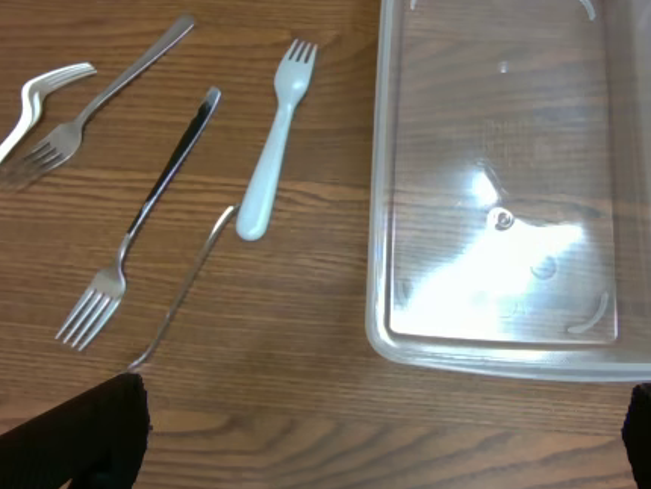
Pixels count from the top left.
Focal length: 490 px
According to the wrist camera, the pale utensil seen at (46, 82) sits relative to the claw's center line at 0.9 cm up.
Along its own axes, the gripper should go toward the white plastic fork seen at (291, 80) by 7.4 cm left and 0.8 cm up.
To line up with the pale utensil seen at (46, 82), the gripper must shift left.
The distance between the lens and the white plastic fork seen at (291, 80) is 36.7 cm.
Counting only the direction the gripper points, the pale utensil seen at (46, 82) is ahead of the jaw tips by 29.9 cm.
